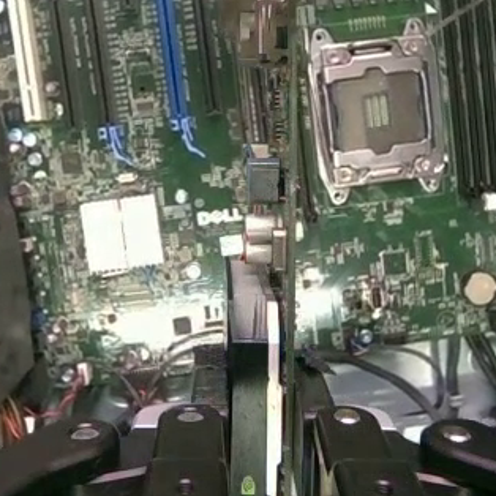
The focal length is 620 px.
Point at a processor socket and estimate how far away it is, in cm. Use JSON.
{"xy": [375, 89], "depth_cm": 36.4}
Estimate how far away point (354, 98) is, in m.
0.364
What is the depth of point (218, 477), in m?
0.087
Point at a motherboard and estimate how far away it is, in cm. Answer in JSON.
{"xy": [111, 71], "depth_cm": 36.1}
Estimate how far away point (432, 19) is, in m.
0.364
